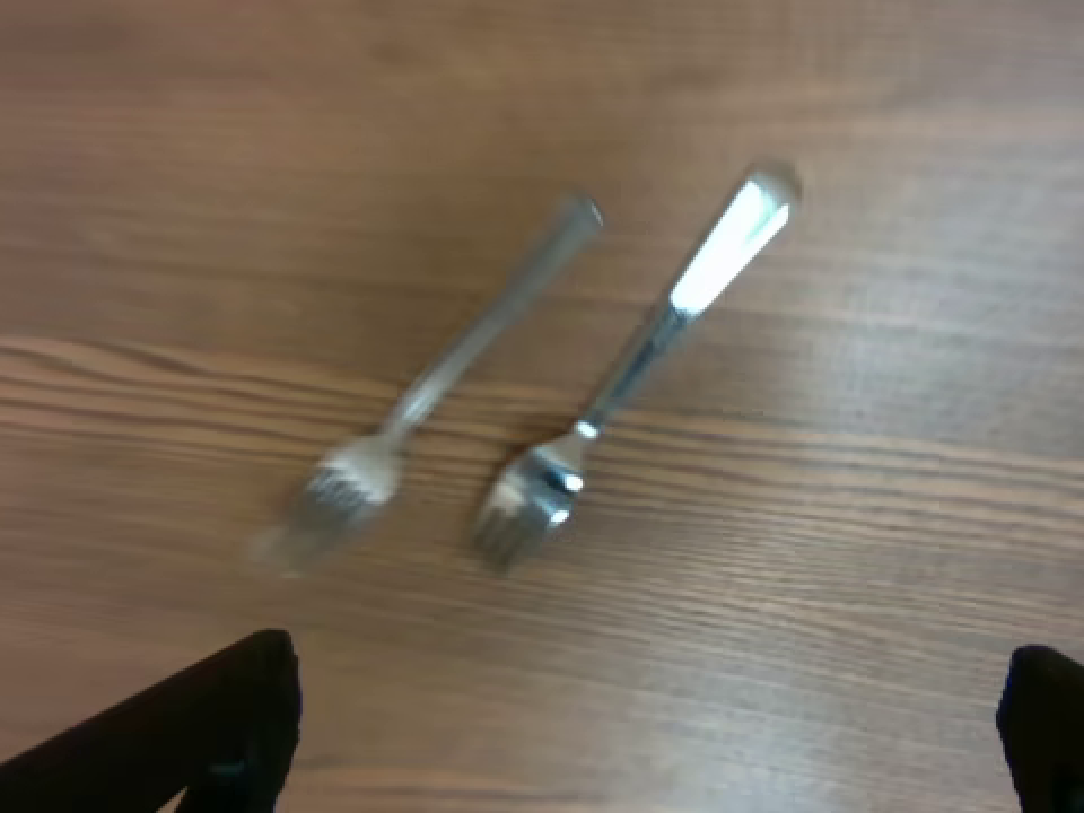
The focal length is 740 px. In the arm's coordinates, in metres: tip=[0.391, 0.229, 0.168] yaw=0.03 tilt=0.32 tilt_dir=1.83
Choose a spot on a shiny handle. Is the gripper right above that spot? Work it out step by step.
Shiny handle: at (649, 360)
Going straight down, the gripper lands at: (686, 430)
Error right in the image ≈ -0.014 m
Error up in the image ≈ 0.025 m
Image right, in the arm's axes = (cos(yaw), sin(yaw)) = (cos(0.03), sin(0.03)) = (1.000, 0.030)
Image up, in the arm's axes = (-sin(yaw), cos(yaw)) = (-0.030, 1.000)
Move = error right * image right + error up * image up = -0.014 * (1.000, 0.030) + 0.025 * (-0.030, 1.000) = (-0.015, 0.025) m
New position = tip + move = (0.391, 0.229) + (-0.015, 0.025) = (0.376, 0.254) m
Length of the move = sqrt((-0.015)^2 + 0.025^2) = 0.029 m
Lined up (within 0.02 m)? 0.029 >= 0.02, so no
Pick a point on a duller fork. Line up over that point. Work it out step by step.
Duller fork: at (452, 360)
Going straight down, the gripper lands at: (686, 430)
Error right in the image ≈ -0.089 m
Error up in the image ≈ 0.025 m
Image right, in the arm's axes = (cos(yaw), sin(yaw)) = (cos(0.03), sin(0.03)) = (1.000, 0.030)
Image up, in the arm's axes = (-sin(yaw), cos(yaw)) = (-0.030, 1.000)
Move = error right * image right + error up * image up = -0.089 * (1.000, 0.030) + 0.025 * (-0.030, 1.000) = (-0.090, 0.022) m
New position = tip + move = (0.391, 0.229) + (-0.090, 0.022) = (0.301, 0.251) m
Length of the move = sqrt((-0.090)^2 + 0.022^2) = 0.093 m
Lined up already (within 0.02 m)? 0.093 >= 0.02, so no
